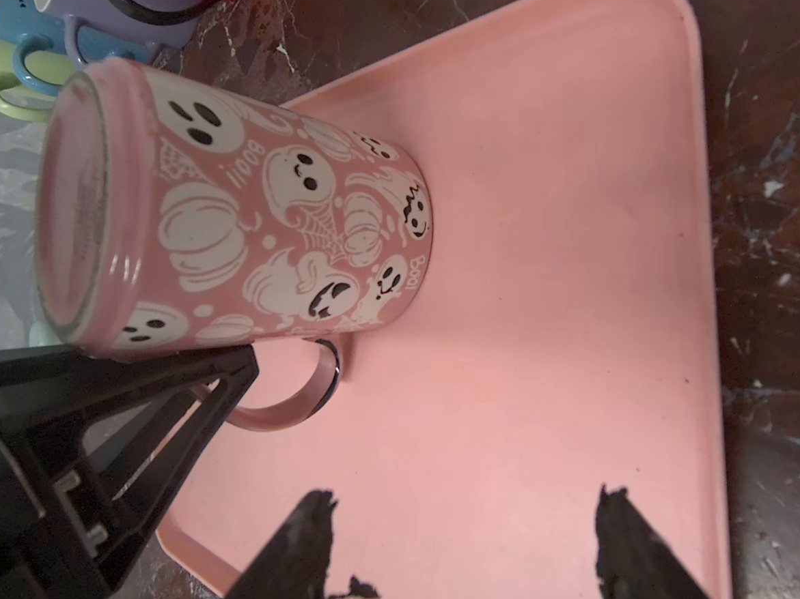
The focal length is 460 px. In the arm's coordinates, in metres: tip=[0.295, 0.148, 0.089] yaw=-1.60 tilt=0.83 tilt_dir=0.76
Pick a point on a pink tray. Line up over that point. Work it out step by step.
Pink tray: pixel (534, 176)
Spot straight below the gripper: (602, 427)
Offset right in the picture ≈ -0.023 m
Offset up in the picture ≈ 0.083 m
Picture right, in the arm's axes = (cos(yaw), sin(yaw)) = (cos(-1.60), sin(-1.60)) = (-0.029, -1.000)
Picture up, in the arm's axes = (-sin(yaw), cos(yaw)) = (1.000, -0.029)
Move = offset right × picture right + offset up × picture up = -0.023 × (-0.029, -1.000) + 0.083 × (1.000, -0.029) = (0.084, 0.021) m
Target = tip + move = (0.295, 0.148) + (0.084, 0.021) = (0.379, 0.169) m
Distance to move = √(0.084² + 0.021²) = 0.087 m
Lined up before the move (within 0.02 m)? 0.087 ≥ 0.02, so no
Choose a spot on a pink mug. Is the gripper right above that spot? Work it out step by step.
Pink mug: pixel (274, 220)
Spot straight below the gripper: (602, 427)
Offset right in the picture ≈ -0.074 m
Offset up in the picture ≈ 0.063 m
Picture right, in the arm's axes = (cos(yaw), sin(yaw)) = (cos(-1.60), sin(-1.60)) = (-0.029, -1.000)
Picture up, in the arm's axes = (-sin(yaw), cos(yaw)) = (1.000, -0.029)
Move = offset right × picture right + offset up × picture up = -0.074 × (-0.029, -1.000) + 0.063 × (1.000, -0.029) = (0.065, 0.072) m
Target = tip + move = (0.295, 0.148) + (0.065, 0.072) = (0.360, 0.220) m
Distance to move = √(0.065² + 0.072²) = 0.097 m
Lined up (within 0.02 m)? 0.097 ≥ 0.02, so no
